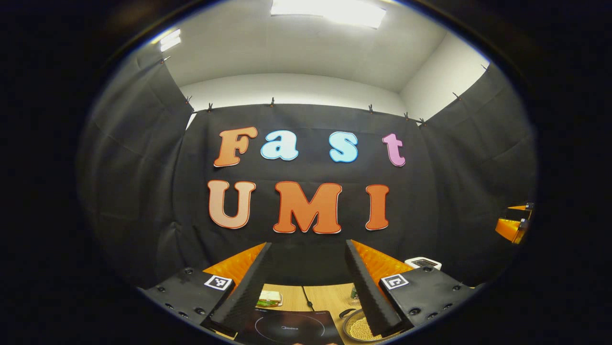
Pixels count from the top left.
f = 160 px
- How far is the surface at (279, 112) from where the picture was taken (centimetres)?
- 99 cm
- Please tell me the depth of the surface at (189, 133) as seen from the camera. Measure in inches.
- 33 in
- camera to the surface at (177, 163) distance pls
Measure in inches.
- 29 in
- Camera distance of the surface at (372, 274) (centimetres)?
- 8 cm
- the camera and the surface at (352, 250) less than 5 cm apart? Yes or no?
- No
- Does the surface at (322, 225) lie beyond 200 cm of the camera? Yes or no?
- No
